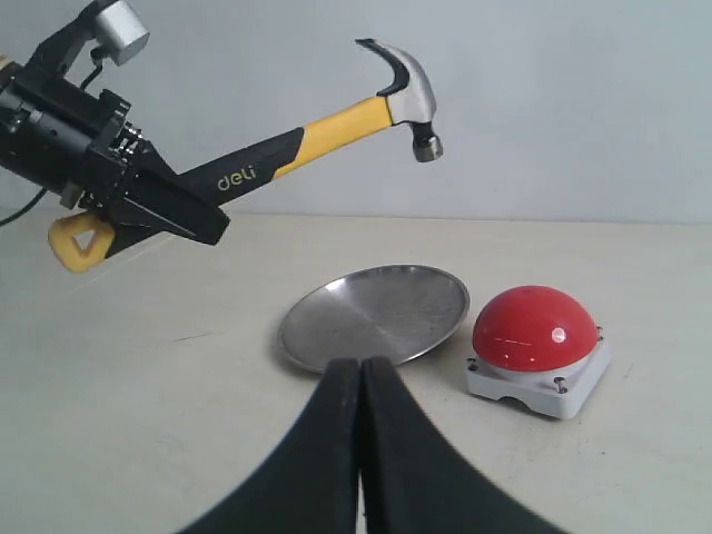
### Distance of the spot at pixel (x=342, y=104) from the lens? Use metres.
0.810

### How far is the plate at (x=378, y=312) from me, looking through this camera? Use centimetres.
59.0

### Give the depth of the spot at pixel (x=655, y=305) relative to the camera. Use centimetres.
49.2

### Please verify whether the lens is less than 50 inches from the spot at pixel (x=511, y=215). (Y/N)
Y

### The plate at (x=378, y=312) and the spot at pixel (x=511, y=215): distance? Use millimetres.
260

